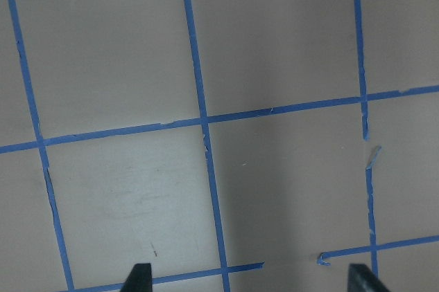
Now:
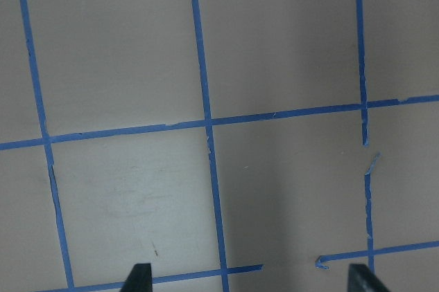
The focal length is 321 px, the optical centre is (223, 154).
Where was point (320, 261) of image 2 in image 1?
[321, 258]
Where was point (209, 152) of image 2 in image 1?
[206, 150]
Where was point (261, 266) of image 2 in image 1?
[261, 264]
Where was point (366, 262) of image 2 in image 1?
[368, 259]
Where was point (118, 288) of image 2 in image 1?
[118, 289]
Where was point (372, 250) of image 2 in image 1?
[374, 245]
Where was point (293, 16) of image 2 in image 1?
[288, 8]
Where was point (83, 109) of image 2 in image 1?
[76, 110]
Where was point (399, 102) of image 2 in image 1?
[400, 93]
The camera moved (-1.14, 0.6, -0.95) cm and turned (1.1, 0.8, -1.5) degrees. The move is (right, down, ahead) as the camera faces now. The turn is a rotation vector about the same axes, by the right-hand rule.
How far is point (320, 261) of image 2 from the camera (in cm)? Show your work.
In image 1: (321, 258)
Lens distortion: small
With the camera's turn undone = (321, 258) rotated by (-1.1, -0.8, 1.5) degrees = (314, 267)
Disparity in x = 314 - 320 = -6 px, too small to triangulate
Depth ≈ 52.8 cm
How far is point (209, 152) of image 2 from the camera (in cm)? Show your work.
In image 1: (206, 150)
Lens distortion: small
With the camera's turn undone = (206, 150) rotated by (-1.1, -0.8, 1.5) degrees = (202, 156)
Disparity in x = 202 - 209 = -7 px, too small to triangulate
Depth ≈ 49.5 cm
